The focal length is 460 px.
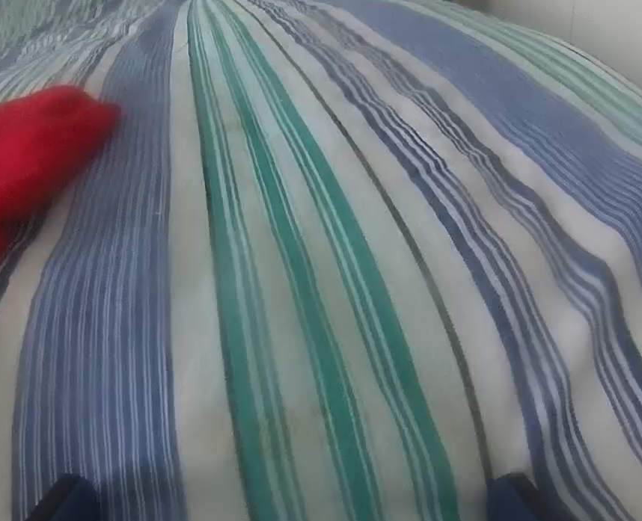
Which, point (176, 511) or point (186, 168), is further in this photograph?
point (186, 168)

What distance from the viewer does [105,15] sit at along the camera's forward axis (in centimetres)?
90.3

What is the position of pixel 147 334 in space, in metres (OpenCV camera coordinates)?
(-0.049, 0.020, 0.122)

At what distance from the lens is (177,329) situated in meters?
0.124

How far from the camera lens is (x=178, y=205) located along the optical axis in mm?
172

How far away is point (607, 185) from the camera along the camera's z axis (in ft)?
0.546

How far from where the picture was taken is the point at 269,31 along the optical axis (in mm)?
353

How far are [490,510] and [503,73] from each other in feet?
0.813

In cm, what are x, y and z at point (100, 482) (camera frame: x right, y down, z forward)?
(-5.1, 5.0, 8.9)

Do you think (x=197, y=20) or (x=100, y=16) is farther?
(x=100, y=16)

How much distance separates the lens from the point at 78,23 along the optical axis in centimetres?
89.7

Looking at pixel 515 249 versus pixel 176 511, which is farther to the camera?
pixel 515 249

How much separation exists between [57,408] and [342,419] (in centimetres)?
7.6

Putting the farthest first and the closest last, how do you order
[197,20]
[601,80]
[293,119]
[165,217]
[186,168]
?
[197,20] > [601,80] > [293,119] > [186,168] > [165,217]

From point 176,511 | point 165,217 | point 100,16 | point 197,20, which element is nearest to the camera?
point 176,511

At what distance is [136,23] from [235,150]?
52.3 cm

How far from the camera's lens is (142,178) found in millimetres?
191

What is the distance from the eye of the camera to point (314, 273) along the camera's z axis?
0.453ft

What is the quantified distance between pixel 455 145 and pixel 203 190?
0.107 meters

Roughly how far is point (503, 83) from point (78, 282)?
0.781 feet

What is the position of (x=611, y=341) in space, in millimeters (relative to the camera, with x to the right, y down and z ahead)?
(85, 19, 114)

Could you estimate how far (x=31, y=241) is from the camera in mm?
164
